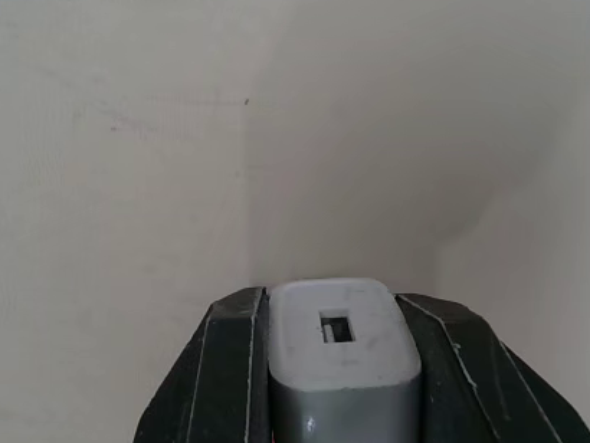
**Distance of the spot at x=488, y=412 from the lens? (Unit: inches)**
2.5 in

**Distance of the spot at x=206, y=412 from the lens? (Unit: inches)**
2.5 in

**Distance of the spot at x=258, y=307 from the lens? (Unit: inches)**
3.4 in

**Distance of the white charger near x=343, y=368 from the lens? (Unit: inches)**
3.1 in

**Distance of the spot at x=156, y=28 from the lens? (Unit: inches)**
3.8 in

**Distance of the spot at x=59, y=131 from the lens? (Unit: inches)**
3.8 in

